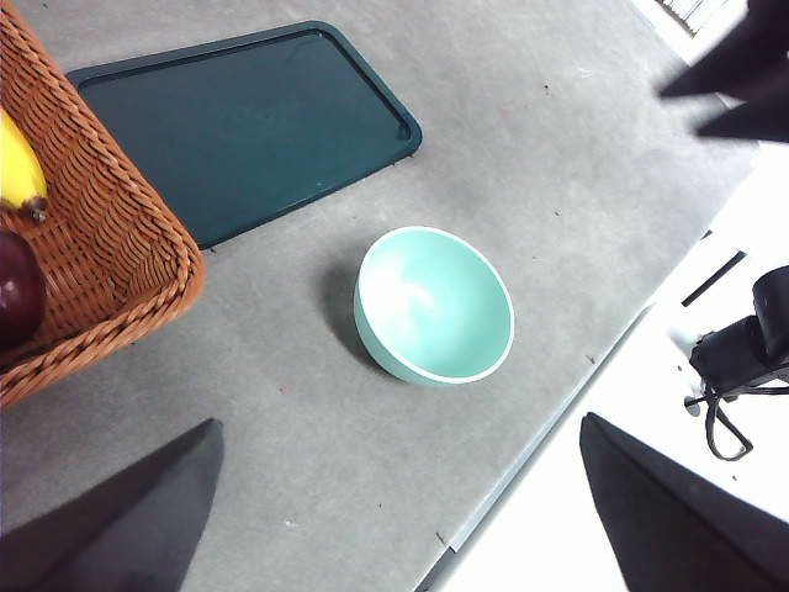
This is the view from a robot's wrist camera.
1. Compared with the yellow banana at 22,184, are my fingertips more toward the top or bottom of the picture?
Bottom
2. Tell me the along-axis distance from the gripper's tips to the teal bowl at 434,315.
Around 310 mm
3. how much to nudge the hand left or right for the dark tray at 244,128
Left 129 mm
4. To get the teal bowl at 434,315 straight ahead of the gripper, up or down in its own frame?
Down
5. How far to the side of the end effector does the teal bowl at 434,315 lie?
Right 24 mm
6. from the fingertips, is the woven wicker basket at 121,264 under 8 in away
No
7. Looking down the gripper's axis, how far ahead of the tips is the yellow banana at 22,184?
Around 205 mm
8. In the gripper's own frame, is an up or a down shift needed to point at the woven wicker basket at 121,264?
Down
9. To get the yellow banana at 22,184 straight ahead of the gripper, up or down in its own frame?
Up
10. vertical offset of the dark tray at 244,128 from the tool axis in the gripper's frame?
Up 40 mm
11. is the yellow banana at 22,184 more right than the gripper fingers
No
